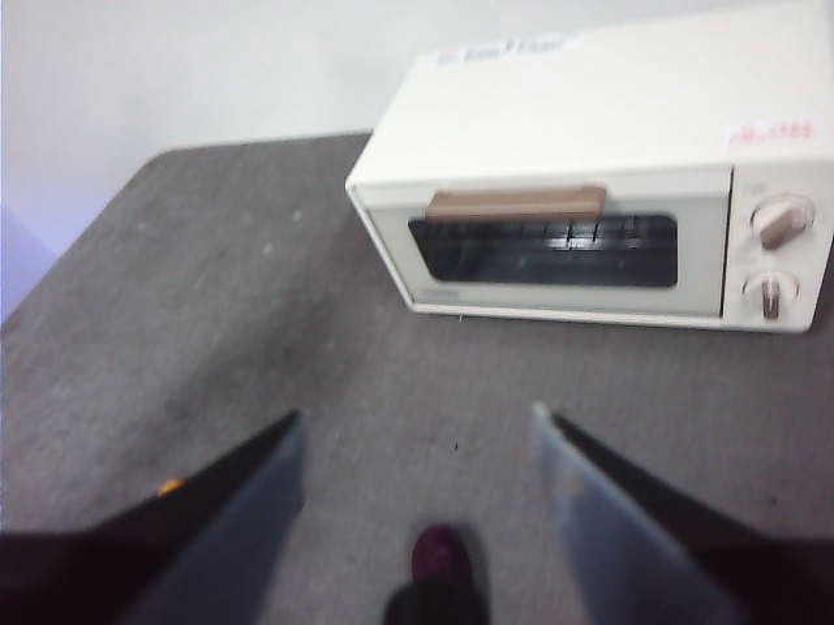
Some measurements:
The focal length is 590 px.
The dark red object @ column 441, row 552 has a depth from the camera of 44.3 centimetres.
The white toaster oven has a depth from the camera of 39.2 centimetres.
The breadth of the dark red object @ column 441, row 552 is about 4.3 centimetres.
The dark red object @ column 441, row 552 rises 4.0 centimetres from the table.
